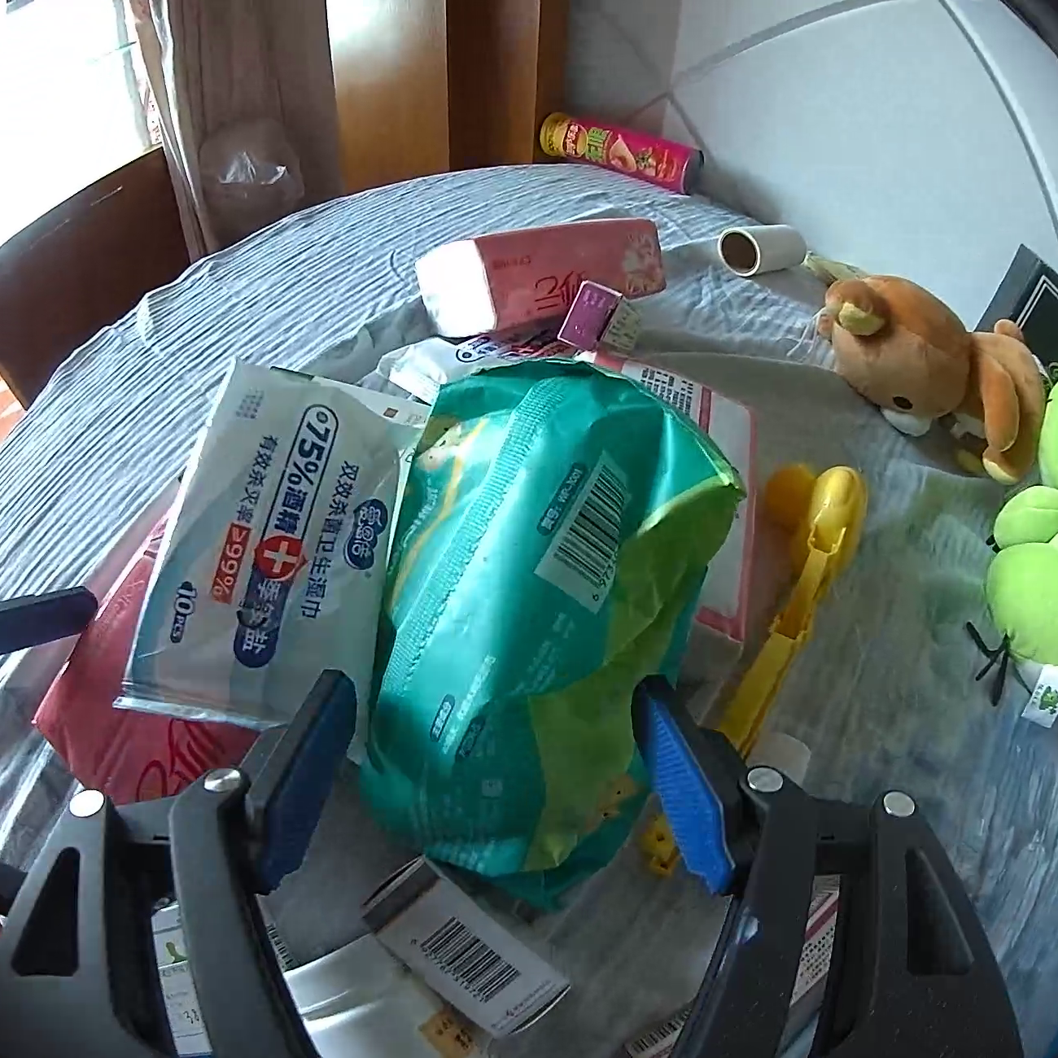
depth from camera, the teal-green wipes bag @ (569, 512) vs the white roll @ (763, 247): closer
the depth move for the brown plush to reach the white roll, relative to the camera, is farther
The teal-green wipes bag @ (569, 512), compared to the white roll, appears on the left side in the image.
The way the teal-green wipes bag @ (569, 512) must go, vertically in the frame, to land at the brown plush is up.
